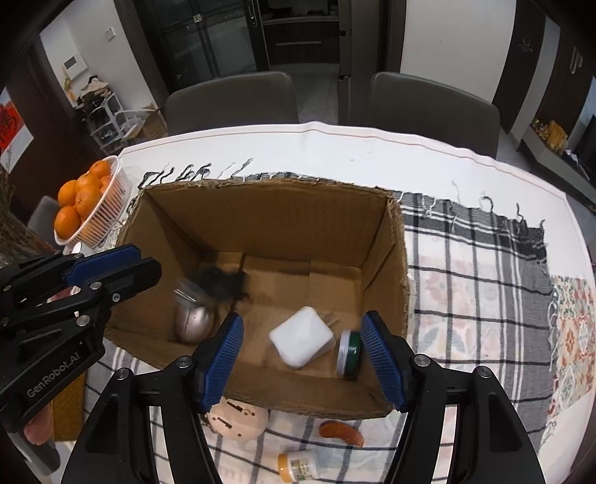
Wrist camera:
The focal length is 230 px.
Of point (289, 305) and point (395, 405), is the latter farther from the camera? Yes or no?

no

Distance, point (362, 161) to point (120, 144)? Give it in m. Round it.

I get 1.81 m.

What's the camera's distance to point (362, 161)? Give it in m. Round it.

Estimated at 0.38 m.

